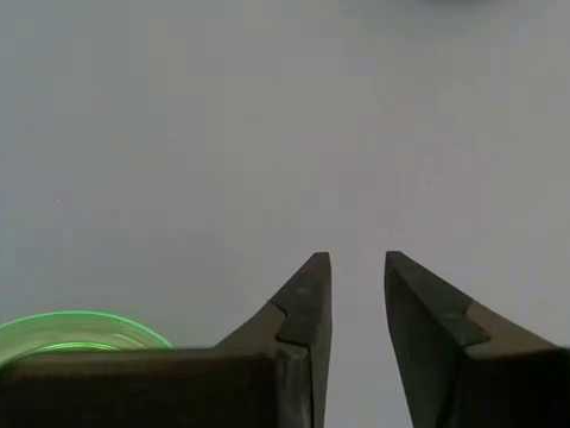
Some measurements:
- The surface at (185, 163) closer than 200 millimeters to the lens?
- No
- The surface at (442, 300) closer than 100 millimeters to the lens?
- Yes
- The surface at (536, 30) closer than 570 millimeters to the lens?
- Yes
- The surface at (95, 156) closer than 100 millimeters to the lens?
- No
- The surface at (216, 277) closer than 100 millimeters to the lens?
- No
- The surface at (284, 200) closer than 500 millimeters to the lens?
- Yes
